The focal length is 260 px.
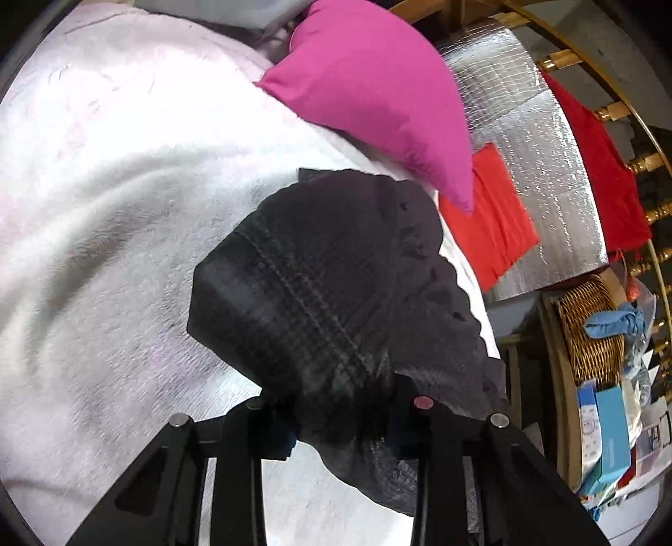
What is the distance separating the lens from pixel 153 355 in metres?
0.093

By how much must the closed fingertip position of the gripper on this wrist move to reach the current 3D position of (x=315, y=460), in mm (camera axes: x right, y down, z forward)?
(-13, 75, 8)

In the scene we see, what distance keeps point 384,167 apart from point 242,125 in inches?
10.65

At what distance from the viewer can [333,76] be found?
0.216 metres

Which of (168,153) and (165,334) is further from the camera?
(168,153)

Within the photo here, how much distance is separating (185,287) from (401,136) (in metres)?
0.300

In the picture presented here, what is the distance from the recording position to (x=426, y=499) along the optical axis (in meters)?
0.042

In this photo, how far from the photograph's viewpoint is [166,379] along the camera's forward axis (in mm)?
95

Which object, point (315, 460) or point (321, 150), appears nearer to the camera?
point (315, 460)

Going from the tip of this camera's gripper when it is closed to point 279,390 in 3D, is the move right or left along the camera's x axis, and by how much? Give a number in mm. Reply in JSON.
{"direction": "left", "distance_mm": 21}

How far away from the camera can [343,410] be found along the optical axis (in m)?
0.091

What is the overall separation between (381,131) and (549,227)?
842mm

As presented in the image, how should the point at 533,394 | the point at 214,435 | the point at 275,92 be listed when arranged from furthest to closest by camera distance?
1. the point at 533,394
2. the point at 275,92
3. the point at 214,435

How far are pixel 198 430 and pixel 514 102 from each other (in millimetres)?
1010

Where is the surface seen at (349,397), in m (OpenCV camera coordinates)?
(0.005, 0.042, 0.093)

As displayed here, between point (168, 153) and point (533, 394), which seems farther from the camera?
point (533, 394)

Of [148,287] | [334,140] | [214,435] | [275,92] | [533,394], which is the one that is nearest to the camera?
[214,435]

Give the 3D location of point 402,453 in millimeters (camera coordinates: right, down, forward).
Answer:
(22, 55, 70)

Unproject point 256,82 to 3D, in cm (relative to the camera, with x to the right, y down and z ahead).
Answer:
(-9.2, -23.9, 21.7)

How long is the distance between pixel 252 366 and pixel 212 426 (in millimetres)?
29

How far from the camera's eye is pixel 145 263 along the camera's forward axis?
10.1 cm

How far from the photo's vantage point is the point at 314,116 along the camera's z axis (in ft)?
0.816

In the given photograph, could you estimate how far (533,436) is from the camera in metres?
0.637

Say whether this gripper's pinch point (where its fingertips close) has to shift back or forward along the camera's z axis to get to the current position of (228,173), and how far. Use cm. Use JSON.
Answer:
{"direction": "forward", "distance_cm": 2.4}

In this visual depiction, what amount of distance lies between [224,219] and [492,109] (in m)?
0.907

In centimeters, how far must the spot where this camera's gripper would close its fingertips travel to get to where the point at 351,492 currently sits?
11.8

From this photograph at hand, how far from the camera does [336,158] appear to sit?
275 mm
